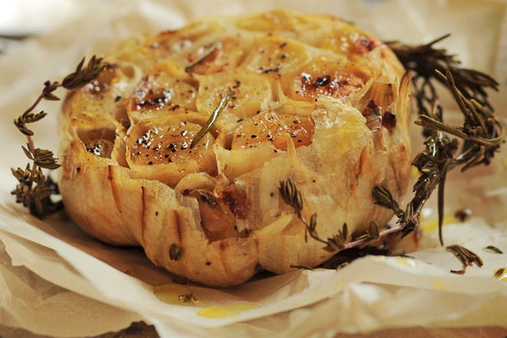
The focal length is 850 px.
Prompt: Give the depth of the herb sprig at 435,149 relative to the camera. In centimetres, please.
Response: 14.3

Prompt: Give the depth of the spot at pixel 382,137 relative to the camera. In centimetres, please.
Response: 14.0

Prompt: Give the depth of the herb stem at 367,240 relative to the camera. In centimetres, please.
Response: 13.3

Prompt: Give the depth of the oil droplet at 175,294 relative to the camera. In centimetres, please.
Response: 14.1

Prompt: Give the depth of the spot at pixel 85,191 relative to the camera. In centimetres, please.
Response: 14.7

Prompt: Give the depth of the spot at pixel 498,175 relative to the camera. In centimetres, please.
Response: 17.3

